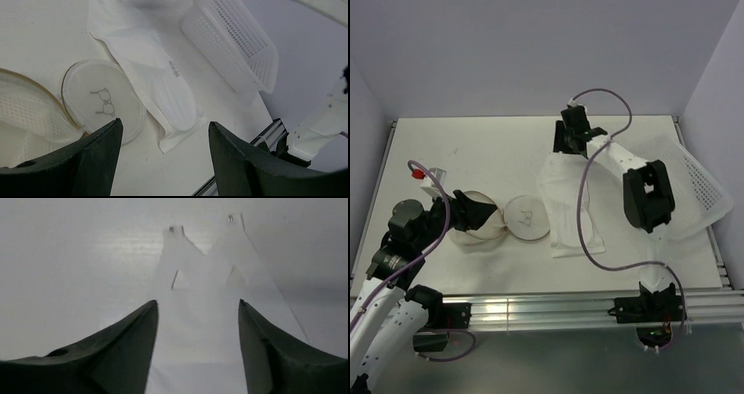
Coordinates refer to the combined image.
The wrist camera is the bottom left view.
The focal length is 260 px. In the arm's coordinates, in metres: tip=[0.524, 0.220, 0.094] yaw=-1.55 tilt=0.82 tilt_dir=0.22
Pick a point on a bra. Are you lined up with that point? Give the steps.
Bra: pixel (207, 260)
Spot straight below the gripper: (219, 289)
Gap right in the picture ~ -0.010 m
Gap up in the picture ~ 0.025 m
Picture right, in the arm's axes = (cos(yaw), sin(yaw)) = (cos(-1.55), sin(-1.55)) = (0.021, -1.000)
Picture up, in the arm's axes = (-sin(yaw), cos(yaw)) = (1.000, 0.021)
Move = gap right * picture right + gap up * picture up = -0.010 * (0.021, -1.000) + 0.025 * (1.000, 0.021) = (0.025, 0.011) m
New position = tip + move = (0.524, 0.220) + (0.025, 0.011) = (0.549, 0.231) m
Distance to move = sqrt(0.025**2 + 0.011**2) = 0.027 m
Lined up (within 0.02 m)? 0.027 >= 0.02, so no
